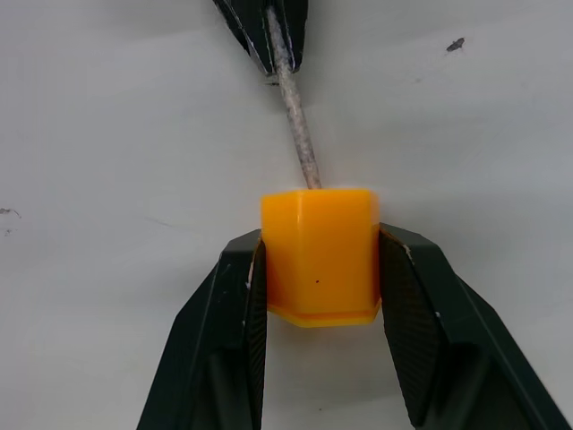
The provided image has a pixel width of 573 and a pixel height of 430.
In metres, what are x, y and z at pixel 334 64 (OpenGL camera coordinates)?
(0.015, 0.048, -0.114)

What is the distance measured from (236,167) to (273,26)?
4.1 cm

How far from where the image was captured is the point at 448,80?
114 mm

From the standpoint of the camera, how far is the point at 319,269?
0.266 ft

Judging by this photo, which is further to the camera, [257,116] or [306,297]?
[257,116]

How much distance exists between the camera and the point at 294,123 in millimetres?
101

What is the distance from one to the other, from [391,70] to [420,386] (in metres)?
0.094

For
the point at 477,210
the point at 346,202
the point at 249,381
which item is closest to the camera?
the point at 249,381

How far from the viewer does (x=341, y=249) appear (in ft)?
0.268

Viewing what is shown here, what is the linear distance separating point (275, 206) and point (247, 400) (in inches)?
1.72

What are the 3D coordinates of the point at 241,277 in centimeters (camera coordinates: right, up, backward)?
(-0.9, -1.3, -7.0)

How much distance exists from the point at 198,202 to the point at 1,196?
6.4cm

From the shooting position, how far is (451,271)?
68 millimetres

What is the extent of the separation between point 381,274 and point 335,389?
0.099ft

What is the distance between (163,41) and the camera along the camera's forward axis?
0.115 metres

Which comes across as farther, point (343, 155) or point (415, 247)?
point (343, 155)

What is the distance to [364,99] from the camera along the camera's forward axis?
11.2 centimetres

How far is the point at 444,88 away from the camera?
0.114 m

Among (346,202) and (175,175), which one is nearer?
(346,202)

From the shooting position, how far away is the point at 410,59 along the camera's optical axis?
0.115 metres

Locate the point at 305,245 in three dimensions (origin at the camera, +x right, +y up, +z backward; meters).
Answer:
(0.004, -0.008, -0.081)

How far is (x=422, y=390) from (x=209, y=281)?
4.6 centimetres

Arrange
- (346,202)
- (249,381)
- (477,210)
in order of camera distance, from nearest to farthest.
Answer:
(249,381) → (346,202) → (477,210)
